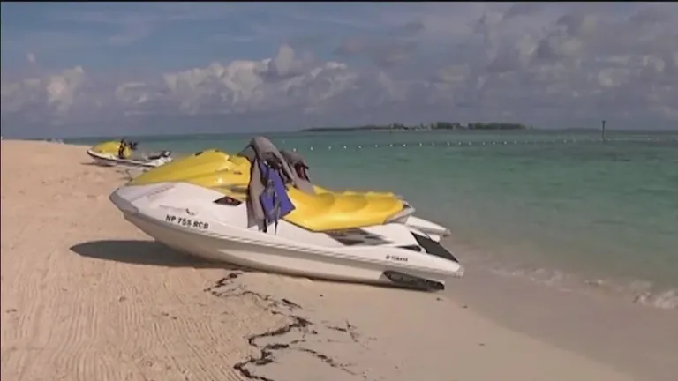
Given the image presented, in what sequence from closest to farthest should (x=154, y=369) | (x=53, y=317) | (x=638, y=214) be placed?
1. (x=154, y=369)
2. (x=53, y=317)
3. (x=638, y=214)

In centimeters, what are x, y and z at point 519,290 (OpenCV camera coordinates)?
(179, 99, 723)

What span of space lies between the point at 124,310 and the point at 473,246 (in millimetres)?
4958

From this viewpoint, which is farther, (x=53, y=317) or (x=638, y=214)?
(x=638, y=214)

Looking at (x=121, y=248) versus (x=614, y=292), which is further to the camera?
(x=121, y=248)

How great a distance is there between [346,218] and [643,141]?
2804 millimetres

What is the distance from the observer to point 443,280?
6953 mm

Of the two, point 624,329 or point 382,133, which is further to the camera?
point 382,133

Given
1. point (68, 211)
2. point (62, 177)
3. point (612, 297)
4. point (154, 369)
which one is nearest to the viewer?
point (154, 369)

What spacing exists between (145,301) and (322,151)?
8.98 m

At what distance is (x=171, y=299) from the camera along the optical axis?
250 inches

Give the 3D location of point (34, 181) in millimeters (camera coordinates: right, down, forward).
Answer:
(-6983, -213, 16719)

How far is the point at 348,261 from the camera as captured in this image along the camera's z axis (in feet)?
23.1

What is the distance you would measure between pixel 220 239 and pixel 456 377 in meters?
3.22

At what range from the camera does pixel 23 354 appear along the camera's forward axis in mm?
4680

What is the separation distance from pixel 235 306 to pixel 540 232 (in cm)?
511

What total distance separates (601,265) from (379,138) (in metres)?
14.4

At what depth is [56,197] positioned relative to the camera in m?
13.7

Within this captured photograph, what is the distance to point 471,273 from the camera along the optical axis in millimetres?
7992

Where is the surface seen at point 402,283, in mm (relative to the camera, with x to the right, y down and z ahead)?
(606, 894, 6988)

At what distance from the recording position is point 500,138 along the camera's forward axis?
3572 centimetres

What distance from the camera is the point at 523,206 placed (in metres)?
11.9

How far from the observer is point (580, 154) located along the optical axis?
14.3m
